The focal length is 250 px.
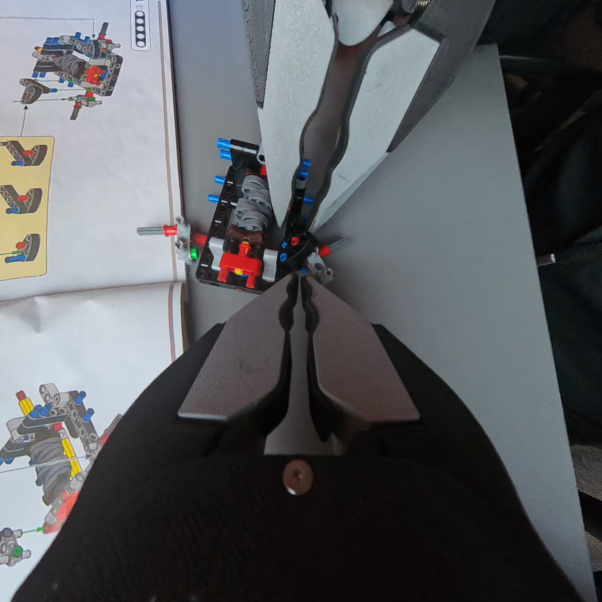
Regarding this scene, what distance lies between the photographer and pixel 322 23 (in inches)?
3.77

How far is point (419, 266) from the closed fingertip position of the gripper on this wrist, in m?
0.09

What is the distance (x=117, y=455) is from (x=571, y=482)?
0.26 m

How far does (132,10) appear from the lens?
20.3 cm

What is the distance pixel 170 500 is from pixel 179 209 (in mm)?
168

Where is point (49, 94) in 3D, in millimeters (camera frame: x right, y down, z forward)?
(-177, -146, 178)

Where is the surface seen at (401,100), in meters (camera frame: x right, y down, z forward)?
(0.045, -0.089, 0.112)

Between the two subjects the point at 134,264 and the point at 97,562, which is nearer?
the point at 97,562

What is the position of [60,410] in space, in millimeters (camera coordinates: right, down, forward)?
(-125, 57, 131)

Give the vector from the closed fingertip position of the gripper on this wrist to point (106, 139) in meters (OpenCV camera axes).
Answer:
(-0.135, -0.096, 0.023)

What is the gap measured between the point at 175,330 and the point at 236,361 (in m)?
0.08

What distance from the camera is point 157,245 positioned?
0.16 metres

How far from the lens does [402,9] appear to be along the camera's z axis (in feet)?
0.32

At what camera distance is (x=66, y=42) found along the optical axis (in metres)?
0.19

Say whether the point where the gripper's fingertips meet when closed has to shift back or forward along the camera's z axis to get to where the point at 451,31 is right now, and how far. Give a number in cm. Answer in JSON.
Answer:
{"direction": "back", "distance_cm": 5.5}

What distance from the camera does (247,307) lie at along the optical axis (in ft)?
0.34

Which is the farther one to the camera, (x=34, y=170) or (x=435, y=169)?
(x=435, y=169)

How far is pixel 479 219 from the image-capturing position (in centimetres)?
20.2

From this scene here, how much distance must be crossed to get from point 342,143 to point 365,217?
0.07 meters

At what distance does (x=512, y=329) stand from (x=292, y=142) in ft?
0.64

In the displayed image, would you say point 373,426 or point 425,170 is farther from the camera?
point 425,170

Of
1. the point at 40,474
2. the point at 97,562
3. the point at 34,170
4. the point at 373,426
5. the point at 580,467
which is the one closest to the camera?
the point at 97,562

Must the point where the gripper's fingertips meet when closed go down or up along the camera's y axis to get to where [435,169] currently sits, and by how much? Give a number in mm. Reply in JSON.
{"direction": "up", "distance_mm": 93}

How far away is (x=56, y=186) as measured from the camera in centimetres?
16.3

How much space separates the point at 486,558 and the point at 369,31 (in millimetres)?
181

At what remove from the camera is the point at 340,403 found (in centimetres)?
6.8

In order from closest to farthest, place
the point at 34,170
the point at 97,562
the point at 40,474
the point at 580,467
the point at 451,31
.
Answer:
the point at 97,562 < the point at 451,31 < the point at 40,474 < the point at 34,170 < the point at 580,467
